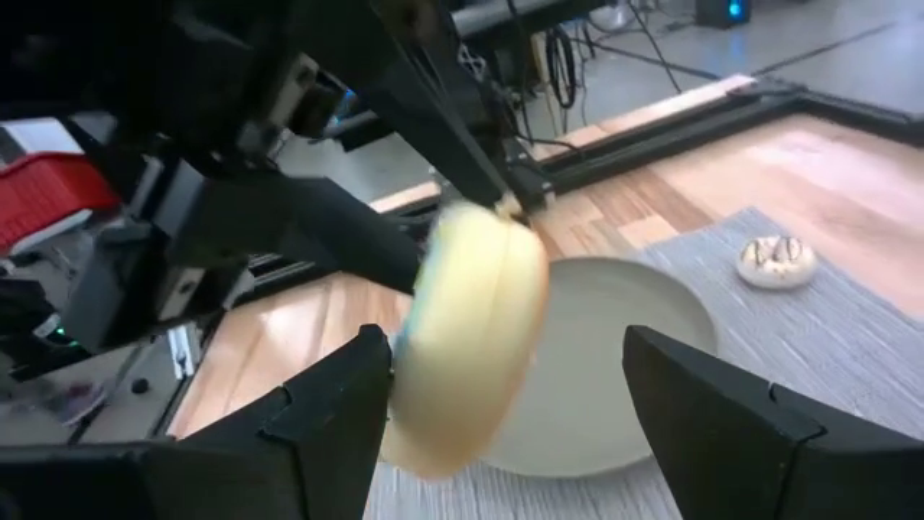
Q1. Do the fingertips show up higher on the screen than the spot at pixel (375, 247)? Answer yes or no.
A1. no

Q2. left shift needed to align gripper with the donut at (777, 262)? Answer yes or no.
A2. no

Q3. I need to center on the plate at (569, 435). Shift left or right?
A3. right

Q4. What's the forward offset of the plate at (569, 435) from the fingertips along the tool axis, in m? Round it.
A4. ~0.13 metres

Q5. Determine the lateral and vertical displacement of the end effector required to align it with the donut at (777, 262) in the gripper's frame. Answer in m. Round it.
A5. 0.21 metres right; 0.06 metres down

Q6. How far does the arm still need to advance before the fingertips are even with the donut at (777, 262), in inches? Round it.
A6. ~8 inches

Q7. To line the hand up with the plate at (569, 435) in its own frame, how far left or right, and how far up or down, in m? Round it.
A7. 0.05 metres right; 0.14 metres down

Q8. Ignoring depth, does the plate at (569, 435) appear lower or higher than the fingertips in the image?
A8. lower

